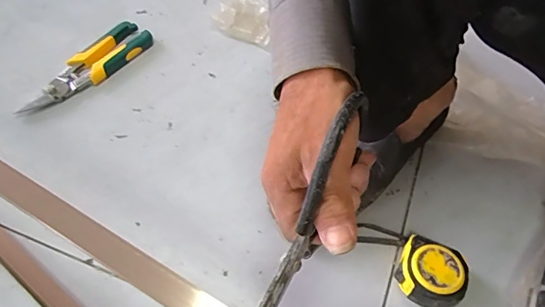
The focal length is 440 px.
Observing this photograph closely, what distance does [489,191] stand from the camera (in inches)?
20.50

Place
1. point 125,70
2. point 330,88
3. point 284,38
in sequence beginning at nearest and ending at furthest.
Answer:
point 330,88 < point 284,38 < point 125,70

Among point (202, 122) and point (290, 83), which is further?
point (202, 122)

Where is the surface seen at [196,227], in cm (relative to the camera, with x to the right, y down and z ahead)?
(-8.4, 8.2, 48.4)

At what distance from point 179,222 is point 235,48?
0.283 meters

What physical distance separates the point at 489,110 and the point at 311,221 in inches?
15.23

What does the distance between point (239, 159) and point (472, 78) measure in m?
0.314

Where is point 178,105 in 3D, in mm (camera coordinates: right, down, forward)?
(-126, -65, 582)

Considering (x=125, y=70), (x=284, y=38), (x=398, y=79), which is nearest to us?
(x=284, y=38)

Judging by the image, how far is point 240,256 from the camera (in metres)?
0.465

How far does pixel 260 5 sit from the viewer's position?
66.0cm

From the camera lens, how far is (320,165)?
9.94 inches

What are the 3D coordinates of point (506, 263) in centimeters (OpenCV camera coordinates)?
(25.0, 11.8, 47.3)

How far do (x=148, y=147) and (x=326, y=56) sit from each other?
32.3cm

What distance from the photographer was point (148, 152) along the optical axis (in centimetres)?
53.7

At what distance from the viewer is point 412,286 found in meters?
0.420

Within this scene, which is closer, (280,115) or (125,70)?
(280,115)

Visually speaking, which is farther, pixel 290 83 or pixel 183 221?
pixel 183 221

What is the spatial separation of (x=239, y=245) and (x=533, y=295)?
0.297 meters

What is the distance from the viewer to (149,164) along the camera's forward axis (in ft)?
1.730

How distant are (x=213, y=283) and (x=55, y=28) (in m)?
0.488

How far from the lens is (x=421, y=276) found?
0.418 m

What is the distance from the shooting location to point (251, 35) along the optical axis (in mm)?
649
